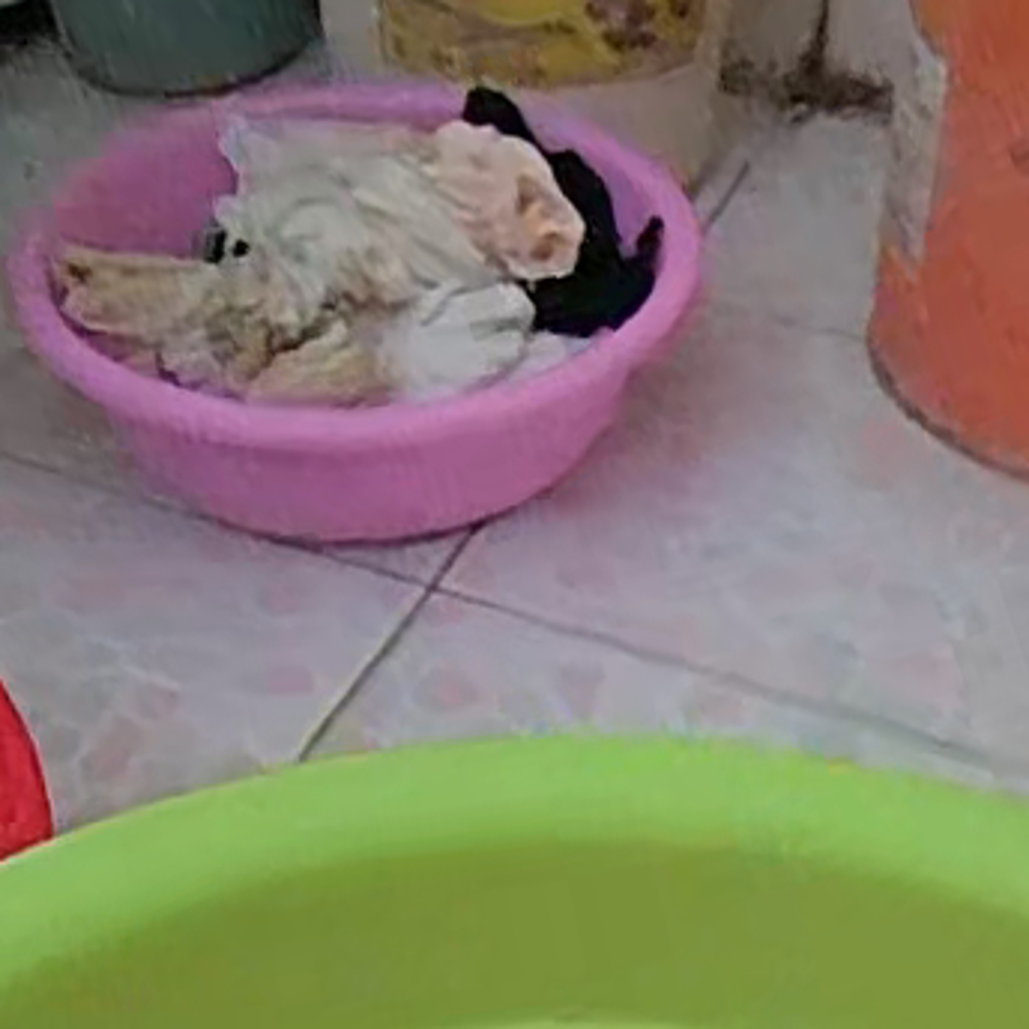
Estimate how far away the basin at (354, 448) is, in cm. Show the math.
Edges: (9, 284), (699, 284)
Real size ≈ 35.2 cm
Size in pixels = 699 - 9 = 690 px
Focal length ≈ 1730 px
Depth = focal length · real size / size in pixels = 1730 · 35.2 / 690 = 88.3 cm
